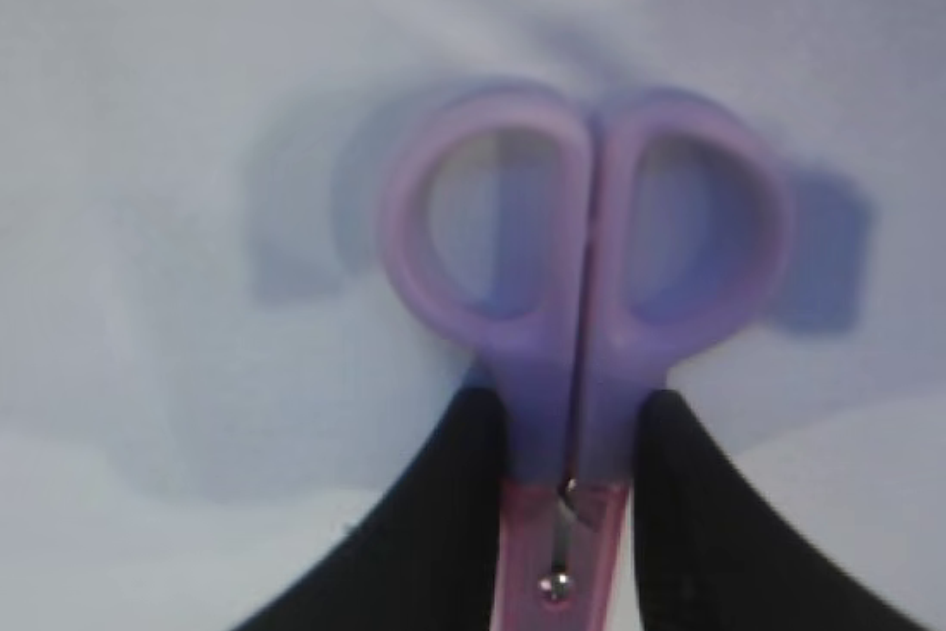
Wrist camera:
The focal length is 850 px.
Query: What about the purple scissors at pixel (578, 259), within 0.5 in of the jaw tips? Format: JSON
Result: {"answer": false}
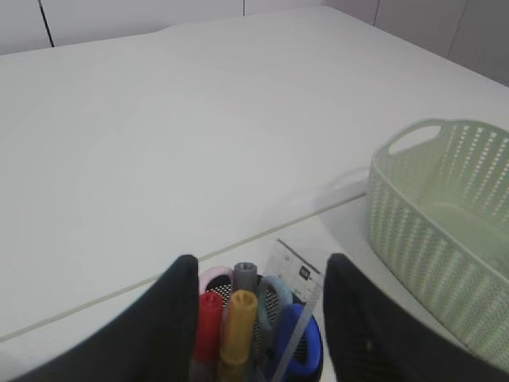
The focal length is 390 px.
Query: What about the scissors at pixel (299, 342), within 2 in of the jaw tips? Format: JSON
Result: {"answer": false}
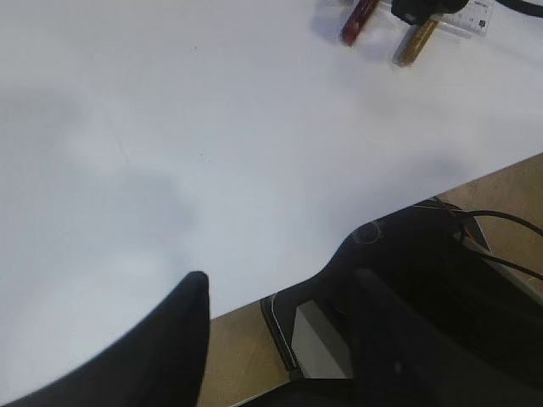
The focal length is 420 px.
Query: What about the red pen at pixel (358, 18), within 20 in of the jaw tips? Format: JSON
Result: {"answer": true}
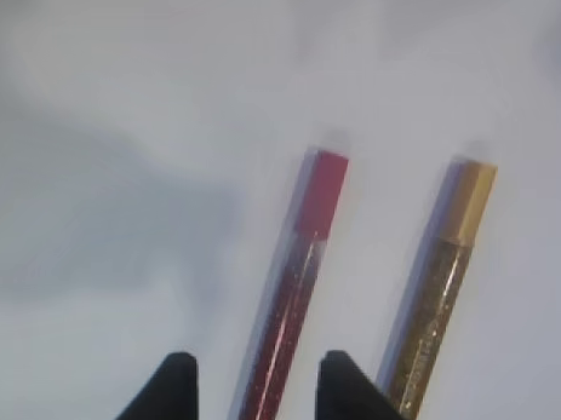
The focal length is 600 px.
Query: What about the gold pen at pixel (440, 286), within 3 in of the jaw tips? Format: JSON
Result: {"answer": false}
